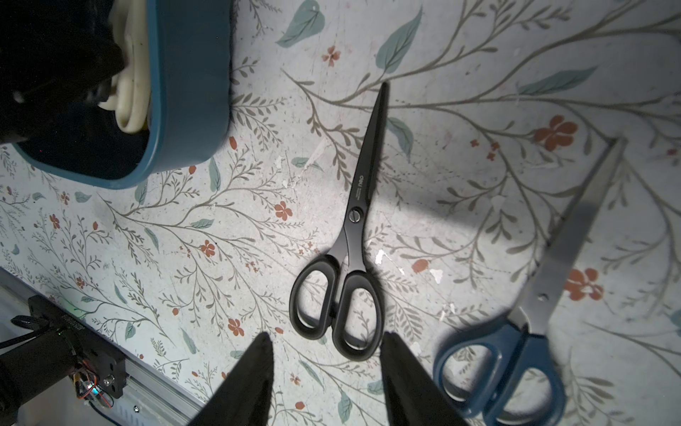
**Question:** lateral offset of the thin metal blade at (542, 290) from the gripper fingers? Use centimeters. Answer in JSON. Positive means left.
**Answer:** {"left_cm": -11.5}

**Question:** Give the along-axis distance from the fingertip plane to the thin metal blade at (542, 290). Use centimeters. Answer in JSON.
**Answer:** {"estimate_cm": 3.6}

